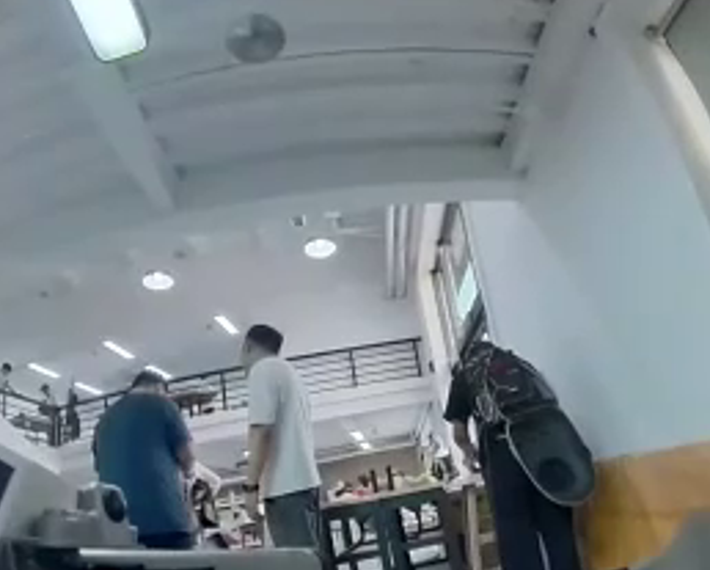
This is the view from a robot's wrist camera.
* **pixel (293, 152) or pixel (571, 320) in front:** Pixel (571, 320)
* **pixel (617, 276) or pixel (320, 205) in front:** Pixel (617, 276)
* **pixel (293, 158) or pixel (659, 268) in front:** Pixel (659, 268)
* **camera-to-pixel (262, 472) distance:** 202 cm
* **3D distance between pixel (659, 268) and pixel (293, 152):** 201 cm
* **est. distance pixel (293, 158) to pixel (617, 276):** 185 cm
